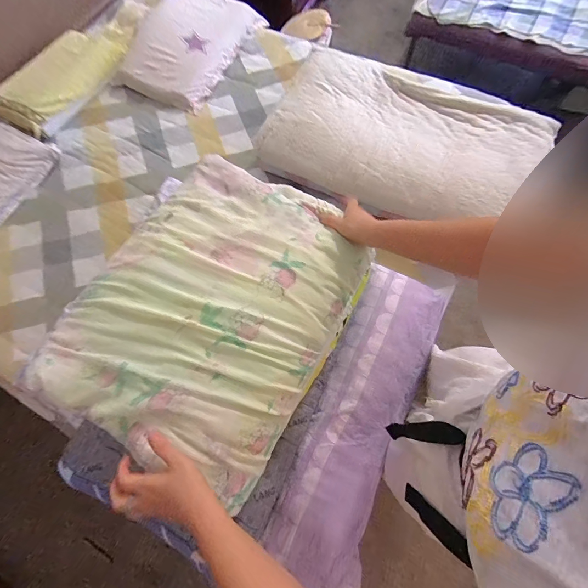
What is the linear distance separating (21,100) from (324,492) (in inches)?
70.55

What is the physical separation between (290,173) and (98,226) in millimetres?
711

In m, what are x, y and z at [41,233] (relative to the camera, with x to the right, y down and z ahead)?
(-0.882, -0.210, 1.079)

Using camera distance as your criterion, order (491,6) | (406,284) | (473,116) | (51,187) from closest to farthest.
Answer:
(406,284) < (473,116) < (51,187) < (491,6)

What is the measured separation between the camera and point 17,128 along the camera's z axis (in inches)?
48.83

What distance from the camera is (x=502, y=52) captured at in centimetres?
158.6

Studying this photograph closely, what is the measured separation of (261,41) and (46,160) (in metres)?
1.037

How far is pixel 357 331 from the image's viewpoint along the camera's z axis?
2.722 ft

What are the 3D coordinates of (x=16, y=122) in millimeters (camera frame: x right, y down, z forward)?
(-1103, -682, 1226)

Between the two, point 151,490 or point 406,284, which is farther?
point 406,284

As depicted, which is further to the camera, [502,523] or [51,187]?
[51,187]

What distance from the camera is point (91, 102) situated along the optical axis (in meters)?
1.321

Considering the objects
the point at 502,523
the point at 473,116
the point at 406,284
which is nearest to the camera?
the point at 502,523

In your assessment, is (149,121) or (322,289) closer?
(322,289)

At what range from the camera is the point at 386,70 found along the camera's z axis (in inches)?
43.99

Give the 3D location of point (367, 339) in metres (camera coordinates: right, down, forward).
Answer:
(0.194, 0.119, 0.811)

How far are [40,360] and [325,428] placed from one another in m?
0.591

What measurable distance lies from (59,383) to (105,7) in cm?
200.1

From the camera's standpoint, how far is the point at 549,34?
1.484 meters

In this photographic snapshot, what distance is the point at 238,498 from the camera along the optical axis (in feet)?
1.559

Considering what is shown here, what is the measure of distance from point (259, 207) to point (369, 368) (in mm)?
480

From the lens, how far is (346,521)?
2.254 feet

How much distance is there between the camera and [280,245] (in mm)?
537
